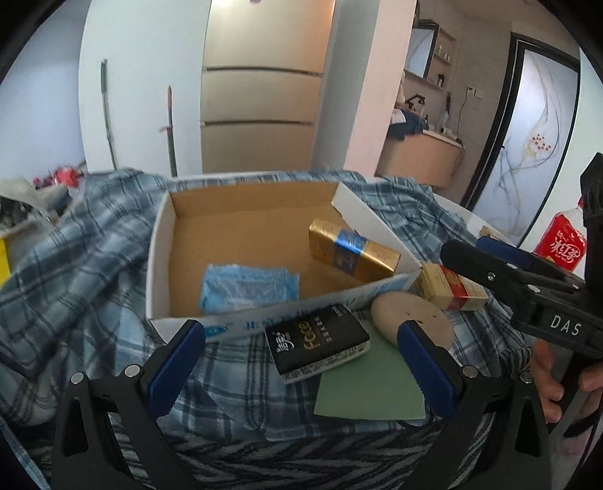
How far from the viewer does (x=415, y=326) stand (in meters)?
0.09

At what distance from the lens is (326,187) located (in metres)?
0.33

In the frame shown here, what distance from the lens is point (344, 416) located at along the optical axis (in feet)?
0.36

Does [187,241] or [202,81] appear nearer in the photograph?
[187,241]

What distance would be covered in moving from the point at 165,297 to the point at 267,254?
116 millimetres

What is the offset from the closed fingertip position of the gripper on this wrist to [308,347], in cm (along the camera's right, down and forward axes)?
(0.4, 2.4, 0.8)

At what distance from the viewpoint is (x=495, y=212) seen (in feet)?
4.57

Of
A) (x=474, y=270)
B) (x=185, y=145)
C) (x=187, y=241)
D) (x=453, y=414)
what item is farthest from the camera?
(x=185, y=145)

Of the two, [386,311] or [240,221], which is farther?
[240,221]

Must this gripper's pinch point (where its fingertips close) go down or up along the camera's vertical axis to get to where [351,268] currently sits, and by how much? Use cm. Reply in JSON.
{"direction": "up", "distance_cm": 2.1}

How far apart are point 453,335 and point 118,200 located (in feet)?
1.38

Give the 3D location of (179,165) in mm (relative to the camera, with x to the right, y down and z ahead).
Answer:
(-821, -598, 1320)

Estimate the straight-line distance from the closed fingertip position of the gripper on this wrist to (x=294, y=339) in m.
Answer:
0.03

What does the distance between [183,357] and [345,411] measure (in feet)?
0.31

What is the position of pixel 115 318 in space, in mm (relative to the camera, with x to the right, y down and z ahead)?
(-160, 56, 147)

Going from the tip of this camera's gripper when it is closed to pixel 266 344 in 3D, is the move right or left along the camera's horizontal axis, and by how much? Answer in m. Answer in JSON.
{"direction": "left", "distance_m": 0.027}

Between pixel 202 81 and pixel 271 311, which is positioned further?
pixel 202 81

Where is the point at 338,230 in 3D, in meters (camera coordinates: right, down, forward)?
(0.033, -0.021, 0.206)

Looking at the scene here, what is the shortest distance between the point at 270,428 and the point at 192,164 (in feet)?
5.25

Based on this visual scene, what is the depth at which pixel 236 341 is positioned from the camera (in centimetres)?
16.9

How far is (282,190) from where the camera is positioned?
11.92 inches

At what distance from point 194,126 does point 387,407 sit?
157.8cm

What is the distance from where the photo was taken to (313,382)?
0.500ft

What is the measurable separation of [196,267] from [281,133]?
0.92 meters

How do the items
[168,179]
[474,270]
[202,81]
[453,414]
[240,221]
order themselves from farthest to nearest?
[202,81], [168,179], [240,221], [474,270], [453,414]

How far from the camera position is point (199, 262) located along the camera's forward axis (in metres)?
0.22

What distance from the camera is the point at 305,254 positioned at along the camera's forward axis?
25.6 cm
